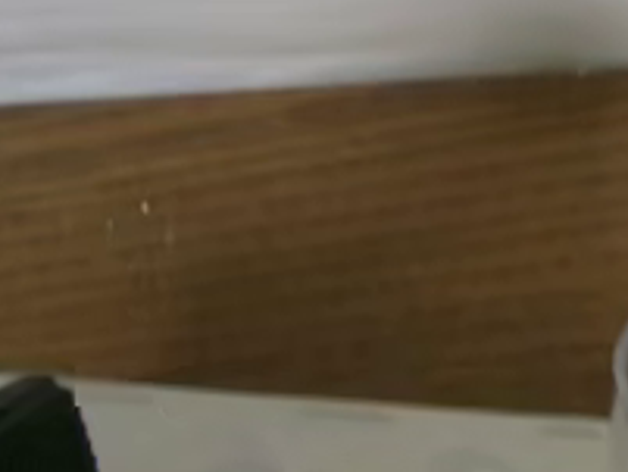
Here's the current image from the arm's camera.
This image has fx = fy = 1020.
Question: How much farther than the spot at column 513, row 23 is the spot at column 110, row 110 from the camera? Roughly is fine. Spell it out.
Answer: Forty-six millimetres.

Question: Tell me whether the spot at column 35, row 392 is closer to the camera than the spot at column 576, row 79. Answer yes or no.
Answer: Yes.

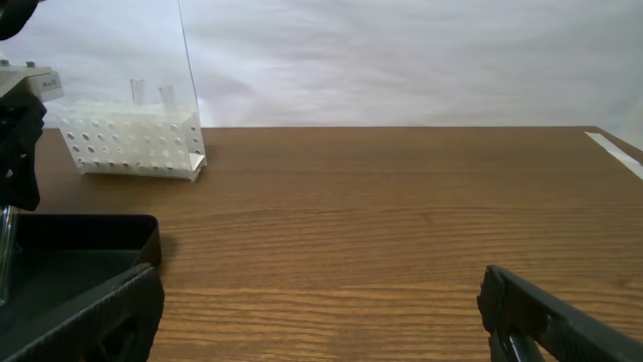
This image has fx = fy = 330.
Question: How much farther than the spot at column 468, row 311 is the white rack near column 131, row 141 from the camera? Roughly is fine. Spell it out.
Answer: One hundred fifty-seven millimetres.

Question: Tell me whether the spot at column 4, row 258 is closer to the camera than the spot at column 467, row 78. Answer yes or no.
Answer: Yes.

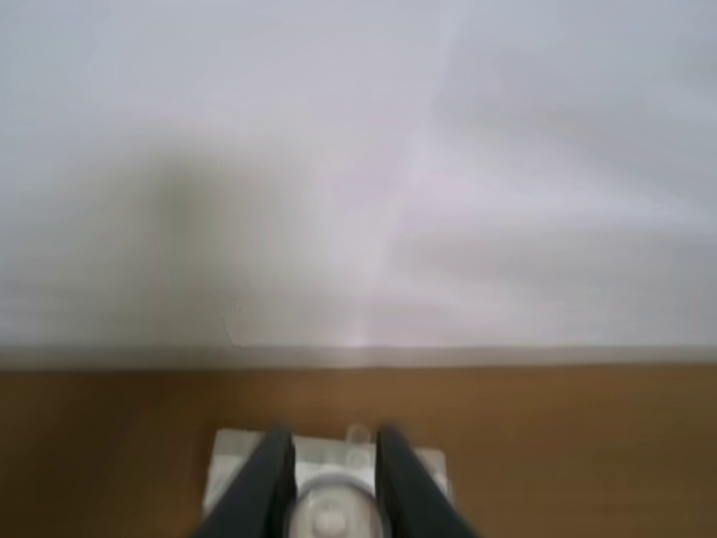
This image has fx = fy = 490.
Question: Tell me whether the spot at column 567, row 180 is closer to the camera than the spot at column 20, row 342. Answer yes or no.
Answer: Yes.

